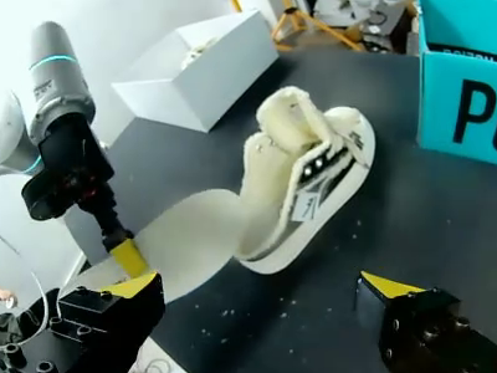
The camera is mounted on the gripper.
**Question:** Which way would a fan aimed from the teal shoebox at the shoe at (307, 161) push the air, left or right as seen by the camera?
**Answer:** Left.

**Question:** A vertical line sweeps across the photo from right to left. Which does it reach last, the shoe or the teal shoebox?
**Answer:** The shoe.

